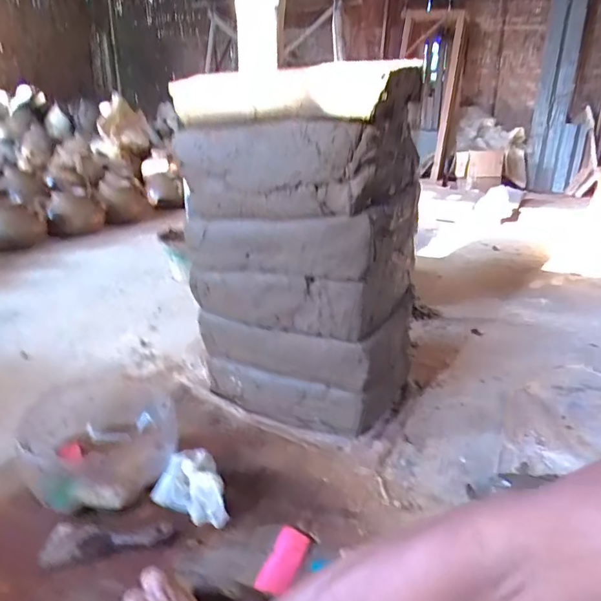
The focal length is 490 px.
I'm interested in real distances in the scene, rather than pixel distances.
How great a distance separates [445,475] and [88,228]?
6.918 ft

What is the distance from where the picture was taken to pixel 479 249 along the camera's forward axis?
6.567 ft

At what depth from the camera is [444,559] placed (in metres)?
0.293

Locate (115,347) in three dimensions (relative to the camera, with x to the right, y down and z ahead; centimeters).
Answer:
(-48.6, 12.5, 128.9)

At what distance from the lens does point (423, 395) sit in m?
1.056

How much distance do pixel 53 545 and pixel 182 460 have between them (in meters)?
0.208

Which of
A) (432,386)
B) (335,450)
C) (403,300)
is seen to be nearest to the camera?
(335,450)

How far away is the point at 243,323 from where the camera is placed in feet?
3.014

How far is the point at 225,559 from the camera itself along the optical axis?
70.0 centimetres

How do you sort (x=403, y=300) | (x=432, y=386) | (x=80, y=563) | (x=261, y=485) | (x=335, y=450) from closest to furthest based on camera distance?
1. (x=80, y=563)
2. (x=261, y=485)
3. (x=335, y=450)
4. (x=403, y=300)
5. (x=432, y=386)

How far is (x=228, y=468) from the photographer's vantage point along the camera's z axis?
84.3cm

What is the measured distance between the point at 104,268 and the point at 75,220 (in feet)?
2.501

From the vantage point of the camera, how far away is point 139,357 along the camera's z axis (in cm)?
124.5

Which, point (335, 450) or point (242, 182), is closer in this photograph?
point (242, 182)

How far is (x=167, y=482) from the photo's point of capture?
757mm

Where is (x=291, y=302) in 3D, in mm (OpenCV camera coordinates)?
(-15, 3, 853)

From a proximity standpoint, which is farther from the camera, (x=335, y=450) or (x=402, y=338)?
(x=402, y=338)

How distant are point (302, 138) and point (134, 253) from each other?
1.268 meters

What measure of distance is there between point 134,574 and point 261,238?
0.529 meters

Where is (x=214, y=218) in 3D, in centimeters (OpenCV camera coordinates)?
(-15.0, -14.3, 85.3)

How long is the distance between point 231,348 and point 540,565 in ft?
2.505

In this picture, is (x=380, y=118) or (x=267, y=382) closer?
(x=380, y=118)

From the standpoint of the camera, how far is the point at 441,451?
89.4 centimetres
